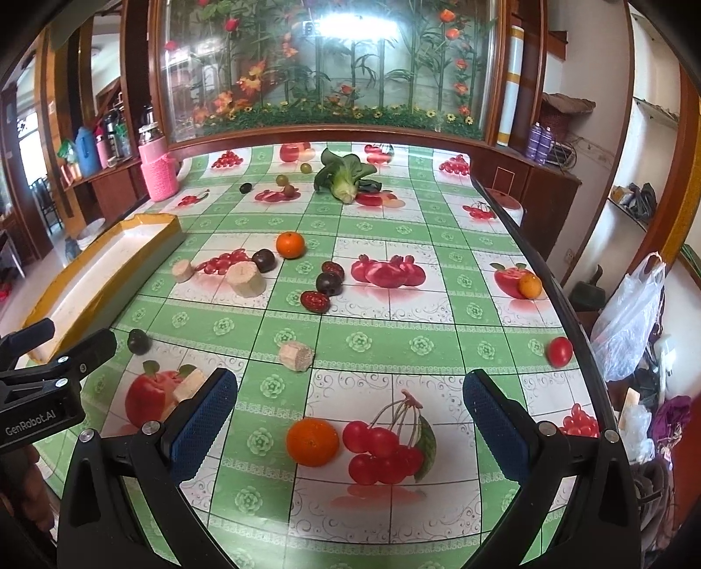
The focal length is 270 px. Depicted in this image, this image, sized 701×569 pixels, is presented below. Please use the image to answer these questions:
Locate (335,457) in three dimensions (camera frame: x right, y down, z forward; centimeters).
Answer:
(-0.9, 11.8, 16.5)

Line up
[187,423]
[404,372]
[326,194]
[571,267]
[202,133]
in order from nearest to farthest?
[187,423] < [404,372] < [326,194] < [571,267] < [202,133]

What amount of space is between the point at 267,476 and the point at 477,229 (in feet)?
1.439

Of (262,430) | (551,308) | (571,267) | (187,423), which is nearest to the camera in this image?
(187,423)

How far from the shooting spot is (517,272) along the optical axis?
32.5cm

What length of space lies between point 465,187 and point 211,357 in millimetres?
579

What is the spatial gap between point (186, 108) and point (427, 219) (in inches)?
58.42

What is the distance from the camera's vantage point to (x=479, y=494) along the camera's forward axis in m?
0.138

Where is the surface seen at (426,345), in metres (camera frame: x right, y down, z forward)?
(0.072, 0.050, 0.239)

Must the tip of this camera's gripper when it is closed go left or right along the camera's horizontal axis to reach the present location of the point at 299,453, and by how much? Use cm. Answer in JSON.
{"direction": "left", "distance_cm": 3.2}

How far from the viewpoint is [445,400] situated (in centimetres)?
19.7

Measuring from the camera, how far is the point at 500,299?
285 millimetres

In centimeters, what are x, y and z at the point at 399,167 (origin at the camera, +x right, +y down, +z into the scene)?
(11.7, -28.6, 56.6)

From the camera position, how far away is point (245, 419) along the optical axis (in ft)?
0.596

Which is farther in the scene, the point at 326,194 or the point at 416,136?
the point at 416,136

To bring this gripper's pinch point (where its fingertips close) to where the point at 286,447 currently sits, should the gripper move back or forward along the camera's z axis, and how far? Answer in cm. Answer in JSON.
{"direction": "forward", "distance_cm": 4.0}

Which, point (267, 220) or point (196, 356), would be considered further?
point (267, 220)

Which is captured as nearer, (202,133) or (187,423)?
(187,423)

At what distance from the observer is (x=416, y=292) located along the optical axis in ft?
0.950

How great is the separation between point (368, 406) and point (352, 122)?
1.309 metres

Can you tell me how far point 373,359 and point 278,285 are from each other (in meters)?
0.134

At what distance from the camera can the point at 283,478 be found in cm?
15.1

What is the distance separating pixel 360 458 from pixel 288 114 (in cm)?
142.8

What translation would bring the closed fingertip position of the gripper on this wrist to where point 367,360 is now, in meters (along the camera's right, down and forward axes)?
(0.016, 0.023, 0.098)

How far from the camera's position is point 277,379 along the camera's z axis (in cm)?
21.0

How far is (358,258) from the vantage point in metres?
0.331

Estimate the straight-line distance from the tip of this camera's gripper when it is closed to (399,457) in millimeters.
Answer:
97
